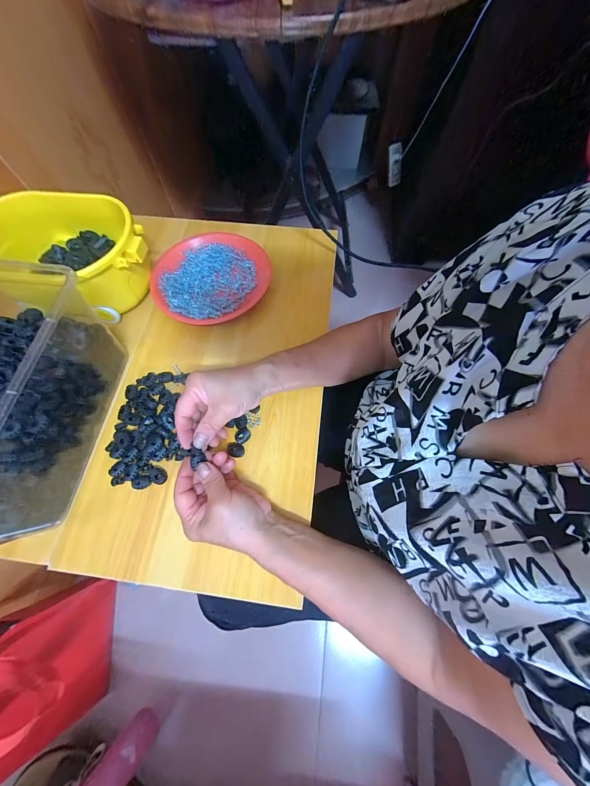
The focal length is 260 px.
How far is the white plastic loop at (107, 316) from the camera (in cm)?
41.4
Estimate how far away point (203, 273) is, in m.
0.435
